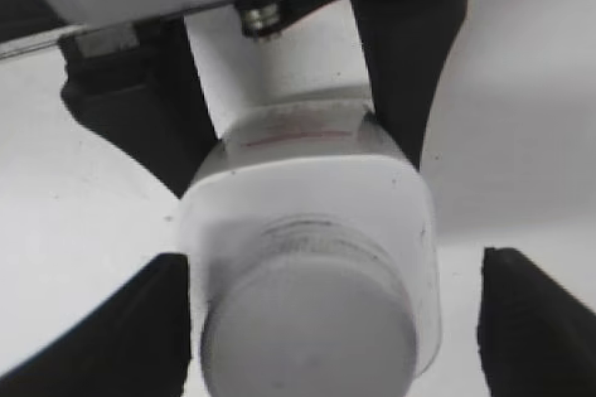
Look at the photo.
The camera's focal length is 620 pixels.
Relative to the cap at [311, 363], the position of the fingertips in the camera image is higher.
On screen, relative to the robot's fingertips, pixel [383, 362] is lower.
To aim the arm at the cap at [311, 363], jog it 0.5 centimeters to the left and 0.2 centimeters down.
